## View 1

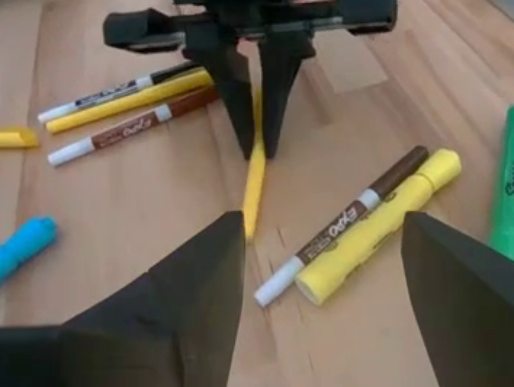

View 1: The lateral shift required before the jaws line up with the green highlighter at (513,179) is 11cm to the right.
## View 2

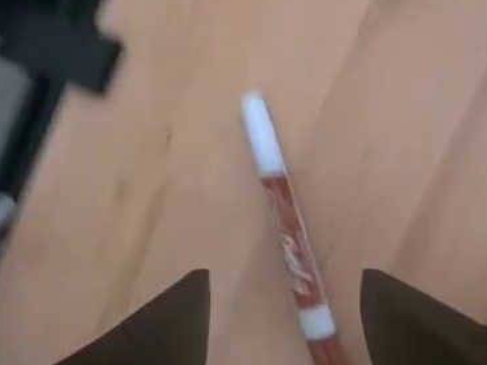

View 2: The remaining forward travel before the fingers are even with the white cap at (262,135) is 7cm.
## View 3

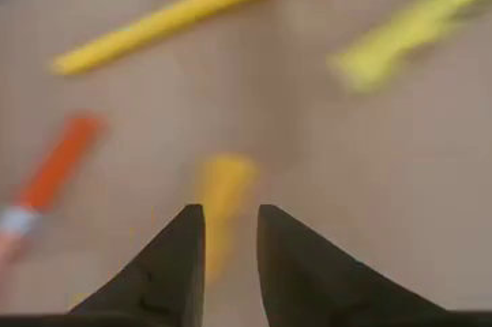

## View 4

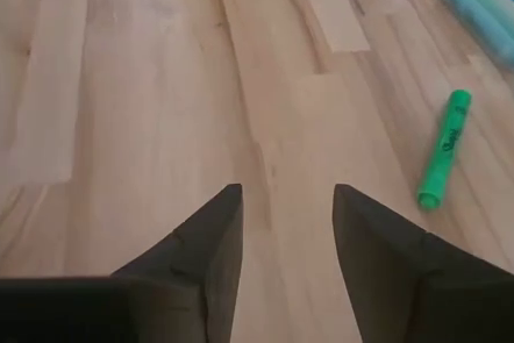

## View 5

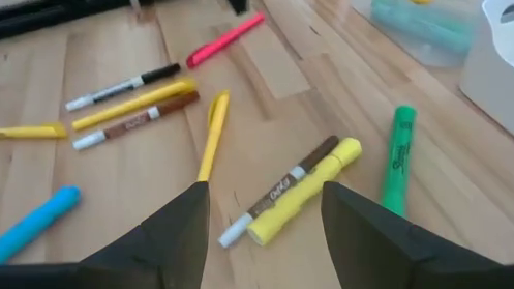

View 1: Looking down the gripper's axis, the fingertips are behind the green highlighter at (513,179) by 14cm.
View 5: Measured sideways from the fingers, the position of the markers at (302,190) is 4cm to the right.
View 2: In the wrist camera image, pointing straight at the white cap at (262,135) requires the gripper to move up.
